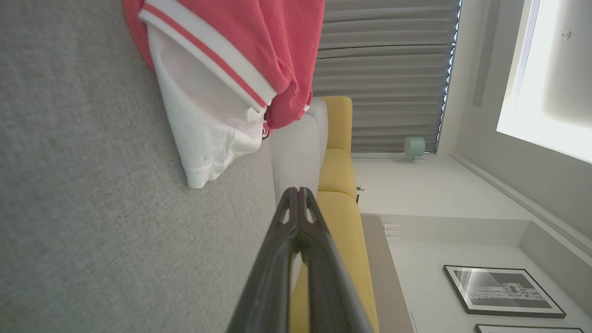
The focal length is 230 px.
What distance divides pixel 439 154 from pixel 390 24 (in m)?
2.066

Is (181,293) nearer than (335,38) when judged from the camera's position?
Yes

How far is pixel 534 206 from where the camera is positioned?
6.412ft

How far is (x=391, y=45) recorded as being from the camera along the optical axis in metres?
3.122

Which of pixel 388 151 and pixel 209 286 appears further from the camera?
pixel 388 151

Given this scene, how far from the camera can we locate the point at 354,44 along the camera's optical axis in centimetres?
318.4

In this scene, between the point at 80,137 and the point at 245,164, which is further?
the point at 245,164

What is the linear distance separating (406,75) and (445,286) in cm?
286.1

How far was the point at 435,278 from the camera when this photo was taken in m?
1.655

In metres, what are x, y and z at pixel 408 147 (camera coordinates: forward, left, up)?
(3.169, -1.575, 0.418)

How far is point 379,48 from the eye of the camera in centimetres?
316.0

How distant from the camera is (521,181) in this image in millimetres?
2219

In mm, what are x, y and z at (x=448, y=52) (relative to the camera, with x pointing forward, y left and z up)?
(3062, -2125, 1738)

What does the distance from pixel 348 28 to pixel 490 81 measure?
1948 millimetres

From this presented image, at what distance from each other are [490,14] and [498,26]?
0.261 metres

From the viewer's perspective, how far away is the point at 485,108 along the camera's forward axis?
2.808 m

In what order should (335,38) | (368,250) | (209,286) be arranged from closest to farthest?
(209,286) < (368,250) < (335,38)

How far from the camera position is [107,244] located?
0.355 ft

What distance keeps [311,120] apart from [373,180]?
5.240 ft

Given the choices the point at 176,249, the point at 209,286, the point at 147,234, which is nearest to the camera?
the point at 147,234

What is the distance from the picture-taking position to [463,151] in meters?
3.280

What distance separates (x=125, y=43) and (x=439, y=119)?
161.71 inches

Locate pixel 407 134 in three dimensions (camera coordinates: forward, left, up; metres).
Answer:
(3.568, -1.767, 0.677)
